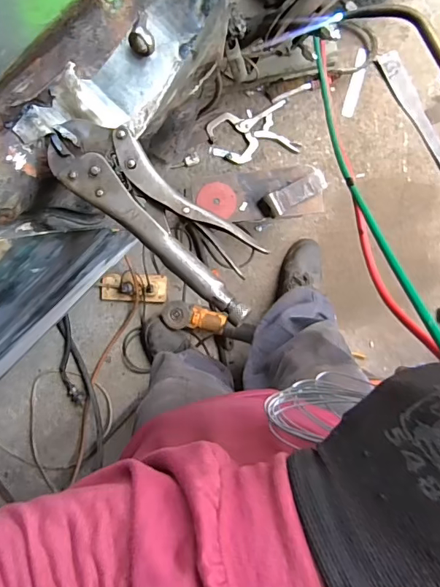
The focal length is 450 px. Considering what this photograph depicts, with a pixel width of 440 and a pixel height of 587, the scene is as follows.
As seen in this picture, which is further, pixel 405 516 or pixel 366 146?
pixel 366 146

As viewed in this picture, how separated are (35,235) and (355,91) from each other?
4.107 feet

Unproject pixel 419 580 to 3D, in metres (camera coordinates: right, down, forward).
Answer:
(0.083, 0.119, 0.221)

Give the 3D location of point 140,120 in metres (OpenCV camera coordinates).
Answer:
(-0.086, -0.187, 0.451)

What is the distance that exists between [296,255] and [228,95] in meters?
0.531

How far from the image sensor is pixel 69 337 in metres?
1.367

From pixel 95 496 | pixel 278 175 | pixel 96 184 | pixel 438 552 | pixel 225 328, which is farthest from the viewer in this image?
pixel 225 328

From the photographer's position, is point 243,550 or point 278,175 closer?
point 243,550

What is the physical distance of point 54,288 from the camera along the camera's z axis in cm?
46.0

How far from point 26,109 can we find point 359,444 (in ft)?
1.069

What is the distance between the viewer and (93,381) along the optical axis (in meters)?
1.400

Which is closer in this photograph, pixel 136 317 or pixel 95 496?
pixel 95 496

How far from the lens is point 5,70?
298mm

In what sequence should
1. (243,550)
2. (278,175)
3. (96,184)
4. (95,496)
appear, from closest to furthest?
(243,550), (95,496), (96,184), (278,175)

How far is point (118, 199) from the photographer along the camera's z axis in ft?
1.048

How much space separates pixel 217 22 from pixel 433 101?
1139mm

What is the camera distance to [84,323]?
138.0cm

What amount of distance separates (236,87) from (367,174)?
18.92 inches

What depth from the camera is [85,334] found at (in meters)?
1.387

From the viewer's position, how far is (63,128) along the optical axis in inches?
13.23

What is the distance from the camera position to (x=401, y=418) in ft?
0.761

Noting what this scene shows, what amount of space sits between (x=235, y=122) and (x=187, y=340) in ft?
2.221

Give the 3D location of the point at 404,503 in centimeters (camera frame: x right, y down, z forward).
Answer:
(7.8, 8.7, 21.8)
